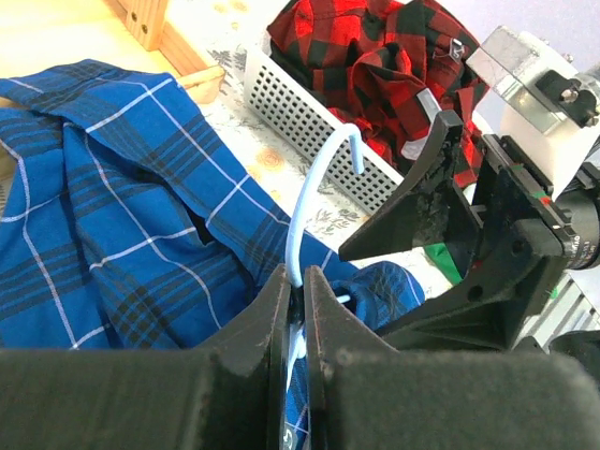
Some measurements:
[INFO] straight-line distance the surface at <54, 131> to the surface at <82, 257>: 108 millimeters.
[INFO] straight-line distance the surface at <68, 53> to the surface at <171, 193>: 238 millimeters.
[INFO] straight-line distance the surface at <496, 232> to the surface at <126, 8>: 521 millimeters.
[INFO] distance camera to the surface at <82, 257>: 354 millimeters.
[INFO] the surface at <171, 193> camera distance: 370 millimeters.
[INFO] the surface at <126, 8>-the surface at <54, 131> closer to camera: The surface at <54, 131>.
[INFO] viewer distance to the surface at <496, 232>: 221 millimeters.
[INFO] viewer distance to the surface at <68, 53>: 464 millimeters.
